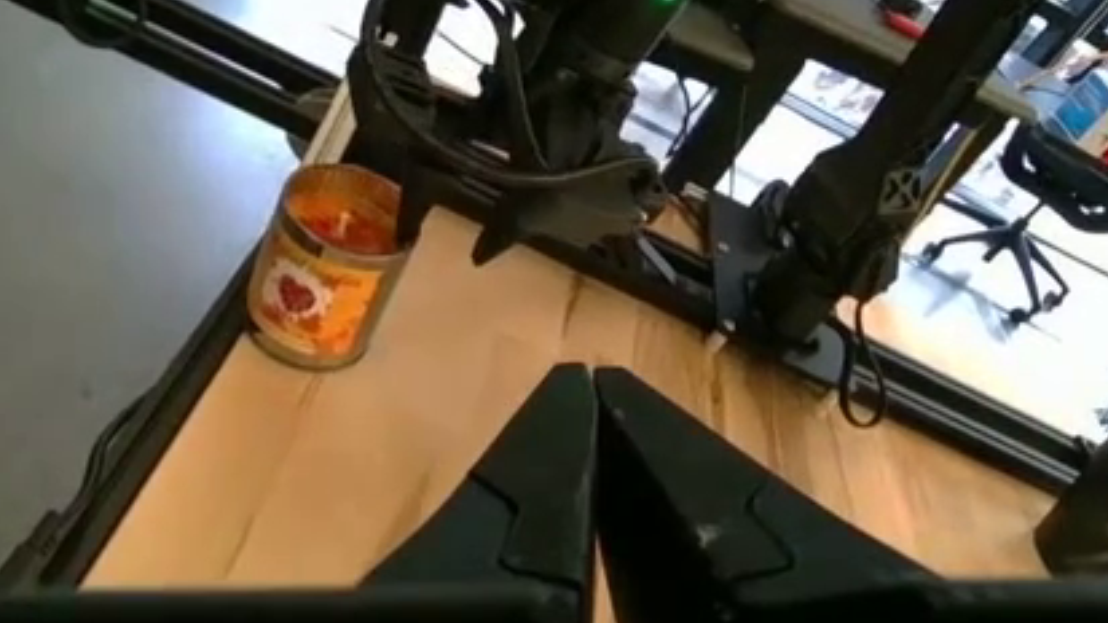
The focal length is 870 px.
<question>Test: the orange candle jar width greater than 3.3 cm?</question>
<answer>yes</answer>
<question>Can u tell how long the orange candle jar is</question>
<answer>roughly 11.4 cm</answer>
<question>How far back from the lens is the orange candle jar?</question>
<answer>roughly 44.0 cm</answer>
